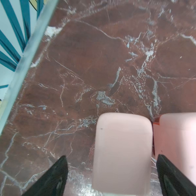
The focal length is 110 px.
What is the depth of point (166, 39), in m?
0.20
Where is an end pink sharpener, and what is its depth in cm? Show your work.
Position in the image: (122, 136)
Edge pixels: (93, 151), (151, 156)
Apparent span = sqrt((151 - 93)**2 + (156 - 151)**2) = 58 px
Actual span ~ 5.2 cm
Distance from the camera = focal length * actual span / apparent span = 110 * 5.2 / 58 = 9.9 cm
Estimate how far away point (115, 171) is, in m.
0.09
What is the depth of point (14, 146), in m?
0.17
